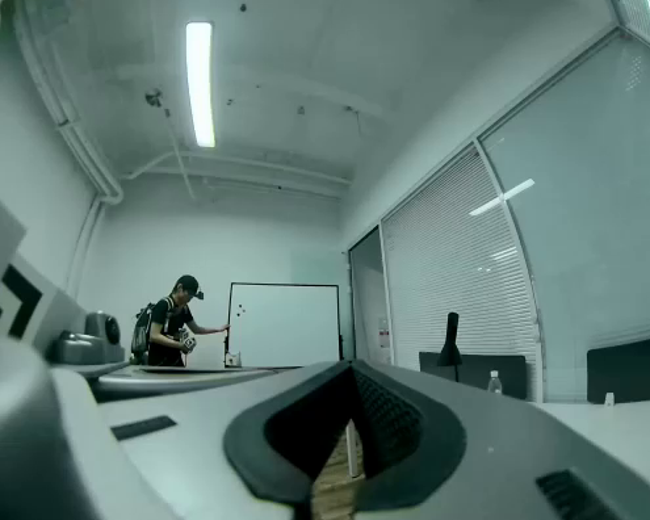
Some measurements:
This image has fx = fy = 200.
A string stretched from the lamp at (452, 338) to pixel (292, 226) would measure 2502 mm.
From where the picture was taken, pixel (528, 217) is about 691 mm away.
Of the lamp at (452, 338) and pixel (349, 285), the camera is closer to the lamp at (452, 338).
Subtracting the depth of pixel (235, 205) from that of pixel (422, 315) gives -1379 mm.
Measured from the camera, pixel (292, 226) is 2837 mm away.
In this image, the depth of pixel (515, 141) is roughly 726 mm.
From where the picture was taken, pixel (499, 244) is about 855 mm away.
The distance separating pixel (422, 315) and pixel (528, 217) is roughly 1005 mm.
